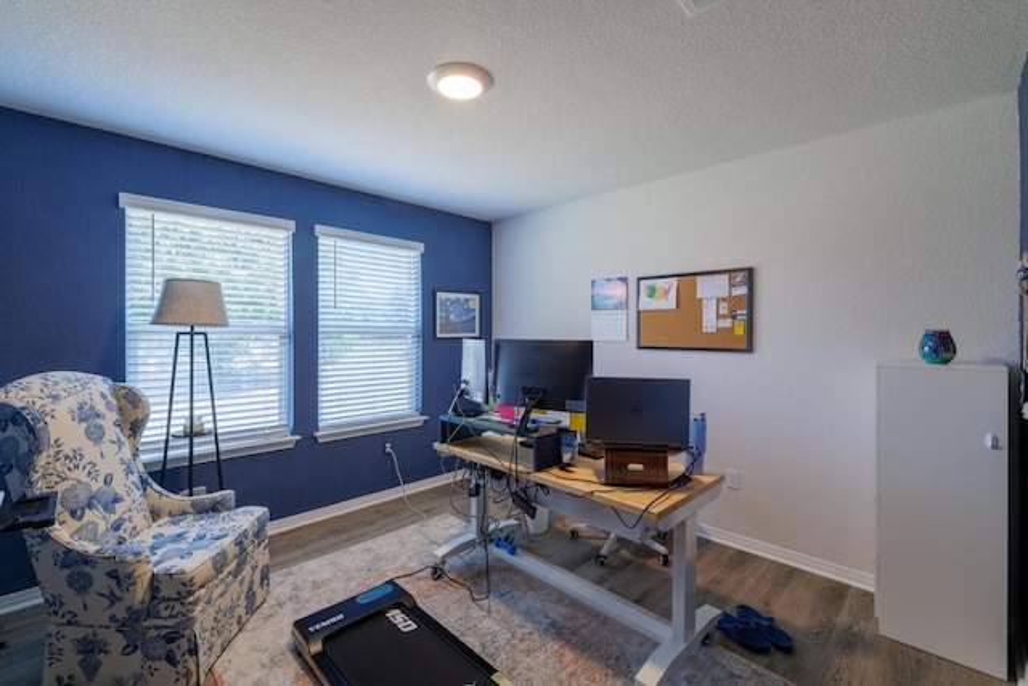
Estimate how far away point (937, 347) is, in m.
2.008
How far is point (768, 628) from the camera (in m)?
2.021
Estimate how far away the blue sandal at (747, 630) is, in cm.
199.5
